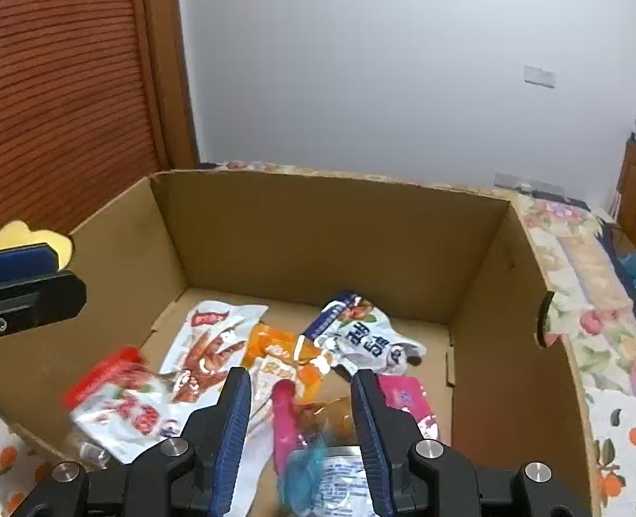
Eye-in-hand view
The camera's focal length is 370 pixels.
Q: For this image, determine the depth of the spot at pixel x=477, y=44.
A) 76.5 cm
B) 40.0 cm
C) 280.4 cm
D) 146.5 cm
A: D) 146.5 cm
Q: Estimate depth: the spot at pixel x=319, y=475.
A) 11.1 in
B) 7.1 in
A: B) 7.1 in
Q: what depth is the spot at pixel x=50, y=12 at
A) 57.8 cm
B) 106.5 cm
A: A) 57.8 cm
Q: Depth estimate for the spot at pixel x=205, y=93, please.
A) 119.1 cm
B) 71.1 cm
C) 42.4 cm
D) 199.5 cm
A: D) 199.5 cm
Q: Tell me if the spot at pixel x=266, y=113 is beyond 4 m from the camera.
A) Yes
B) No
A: B) No
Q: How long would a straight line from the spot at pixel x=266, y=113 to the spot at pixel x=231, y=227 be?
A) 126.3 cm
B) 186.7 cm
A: B) 186.7 cm
